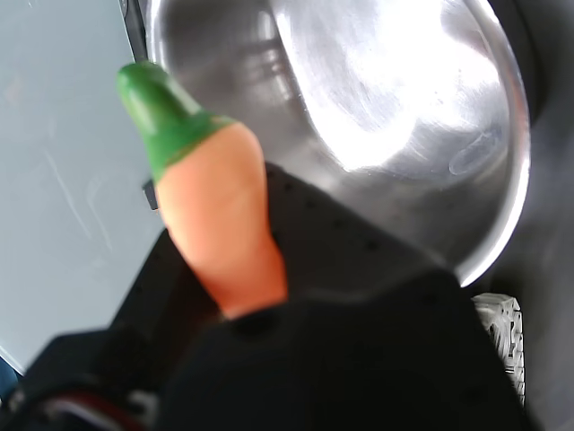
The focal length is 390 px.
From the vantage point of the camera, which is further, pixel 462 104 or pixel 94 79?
pixel 94 79

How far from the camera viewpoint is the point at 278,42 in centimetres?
25.3

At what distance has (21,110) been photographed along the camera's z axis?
334 millimetres

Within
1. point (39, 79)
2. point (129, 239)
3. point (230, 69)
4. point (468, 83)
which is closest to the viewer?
point (468, 83)

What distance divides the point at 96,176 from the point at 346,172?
1.022 feet

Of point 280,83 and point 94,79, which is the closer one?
point 280,83

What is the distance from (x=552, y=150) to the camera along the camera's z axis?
171 millimetres

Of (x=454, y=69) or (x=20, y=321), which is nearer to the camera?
(x=454, y=69)

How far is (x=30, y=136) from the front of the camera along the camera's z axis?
1.150 ft

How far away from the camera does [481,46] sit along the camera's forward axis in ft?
0.546

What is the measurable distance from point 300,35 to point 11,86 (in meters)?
0.316

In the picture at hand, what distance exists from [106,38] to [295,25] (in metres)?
0.262

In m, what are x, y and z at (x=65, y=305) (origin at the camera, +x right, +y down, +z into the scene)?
(-0.288, 0.118, 0.446)

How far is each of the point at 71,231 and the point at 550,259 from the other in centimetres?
49.6

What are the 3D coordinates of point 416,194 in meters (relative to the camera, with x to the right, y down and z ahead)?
(0.093, -0.016, 0.246)

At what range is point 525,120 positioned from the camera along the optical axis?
0.089m

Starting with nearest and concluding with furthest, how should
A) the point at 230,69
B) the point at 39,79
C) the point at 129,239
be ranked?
the point at 230,69, the point at 39,79, the point at 129,239

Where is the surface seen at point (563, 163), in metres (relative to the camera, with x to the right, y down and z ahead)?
(0.165, -0.031, 0.168)

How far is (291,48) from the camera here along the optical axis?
0.829ft

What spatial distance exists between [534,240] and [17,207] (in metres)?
0.500

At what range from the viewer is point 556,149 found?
168 mm

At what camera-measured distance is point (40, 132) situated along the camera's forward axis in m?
0.359

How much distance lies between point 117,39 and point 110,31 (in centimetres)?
1.4
